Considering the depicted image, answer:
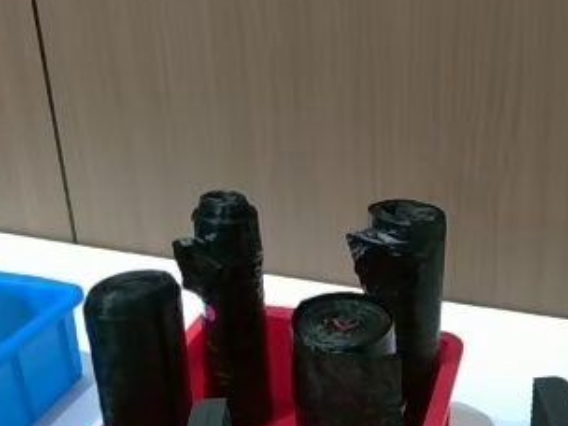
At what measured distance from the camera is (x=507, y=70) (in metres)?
0.55

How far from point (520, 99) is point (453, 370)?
23.4 cm

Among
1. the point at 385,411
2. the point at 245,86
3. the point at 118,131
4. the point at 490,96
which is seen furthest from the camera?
the point at 118,131

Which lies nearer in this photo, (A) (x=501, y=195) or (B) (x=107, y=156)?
(A) (x=501, y=195)

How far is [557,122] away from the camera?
550 millimetres

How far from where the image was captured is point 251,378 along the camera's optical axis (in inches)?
19.11

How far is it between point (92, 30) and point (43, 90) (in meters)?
0.09

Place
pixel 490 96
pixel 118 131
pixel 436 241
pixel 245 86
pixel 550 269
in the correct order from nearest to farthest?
pixel 436 241, pixel 490 96, pixel 550 269, pixel 245 86, pixel 118 131

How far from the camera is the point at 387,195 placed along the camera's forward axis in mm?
633

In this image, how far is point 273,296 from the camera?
0.68 m

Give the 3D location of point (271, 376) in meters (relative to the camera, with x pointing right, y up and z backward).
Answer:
(-0.007, -0.109, -0.500)

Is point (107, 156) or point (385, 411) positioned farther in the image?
point (107, 156)

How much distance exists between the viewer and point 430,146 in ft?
1.97

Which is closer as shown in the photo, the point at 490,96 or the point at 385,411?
the point at 385,411

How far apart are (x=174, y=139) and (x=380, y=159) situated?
0.652 feet

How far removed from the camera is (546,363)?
21.89 inches

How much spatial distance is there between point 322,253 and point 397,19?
0.23 meters

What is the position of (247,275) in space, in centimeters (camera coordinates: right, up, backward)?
(-2.1, -3.8, -45.7)

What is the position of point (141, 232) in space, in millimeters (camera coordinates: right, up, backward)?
(-141, -19, -759)

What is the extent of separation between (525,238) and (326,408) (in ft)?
1.13

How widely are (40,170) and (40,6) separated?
16.9 centimetres

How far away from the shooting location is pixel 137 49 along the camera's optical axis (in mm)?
676

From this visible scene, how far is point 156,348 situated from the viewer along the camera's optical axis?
0.35 metres
